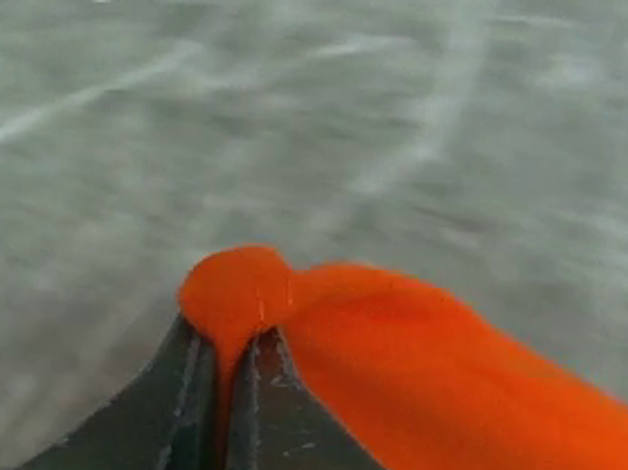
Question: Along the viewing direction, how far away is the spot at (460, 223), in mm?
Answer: Around 380 mm.

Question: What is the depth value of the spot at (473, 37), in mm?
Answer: It's 378 mm away.

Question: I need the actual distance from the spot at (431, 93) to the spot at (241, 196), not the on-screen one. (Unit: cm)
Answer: 9.5 cm or so.

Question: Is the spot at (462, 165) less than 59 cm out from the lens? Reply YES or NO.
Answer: YES

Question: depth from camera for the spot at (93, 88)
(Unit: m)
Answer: The spot at (93, 88) sits about 0.310 m away.

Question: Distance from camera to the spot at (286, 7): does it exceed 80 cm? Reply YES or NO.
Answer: NO

